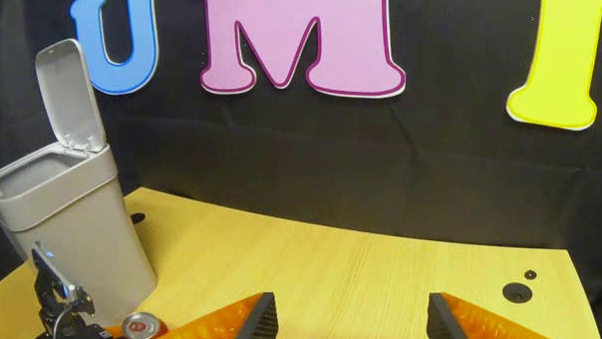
Is point (419, 44) nearer the camera than point (498, 247), or is it the reverse?
point (419, 44)
Tell me the distance from the viewpoint to point (307, 75). In mm, please.
489
Which is at a greater distance from the camera, point (92, 75) or point (535, 142)?
point (92, 75)
